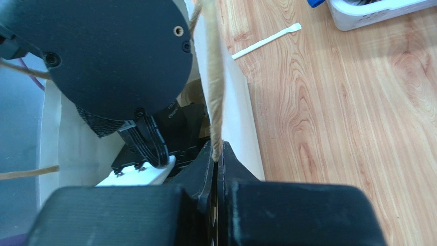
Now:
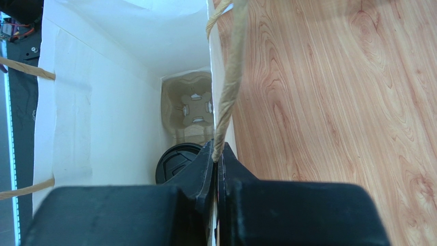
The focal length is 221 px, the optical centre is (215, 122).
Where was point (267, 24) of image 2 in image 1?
[299, 62]
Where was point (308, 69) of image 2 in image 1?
[341, 111]
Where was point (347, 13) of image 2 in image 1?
[390, 53]
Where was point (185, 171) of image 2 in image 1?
on the gripper
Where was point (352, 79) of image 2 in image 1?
[393, 126]
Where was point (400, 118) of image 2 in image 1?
out of view
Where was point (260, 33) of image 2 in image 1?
[291, 70]
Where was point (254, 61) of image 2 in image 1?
[282, 99]
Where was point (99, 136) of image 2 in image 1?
hidden
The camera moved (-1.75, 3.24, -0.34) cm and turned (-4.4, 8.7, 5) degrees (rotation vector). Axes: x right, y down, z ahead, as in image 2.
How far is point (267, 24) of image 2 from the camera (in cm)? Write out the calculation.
Same point in image 1: (299, 62)
Lens distortion: small
With the camera's turn undone = (299, 62) rotated by (4.4, -8.7, -5) degrees = (258, 41)
Parallax in y = 41 - 24 = 17 px
Pixels from centre = 41 - 122 = -81 px
Depth = (focal length * move down - pixels from centre * move ahead) / parallax = (221 * 3.24 - (-81) * (-0.34)) / 17 = (716.04 - 27.54) / 17 = 688.5 / 17 = 40.5 cm
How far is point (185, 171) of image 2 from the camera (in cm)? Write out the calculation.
Same point in image 1: it moves with the camera, so can't triangulate
Depth by eye ≈ 9.3 cm
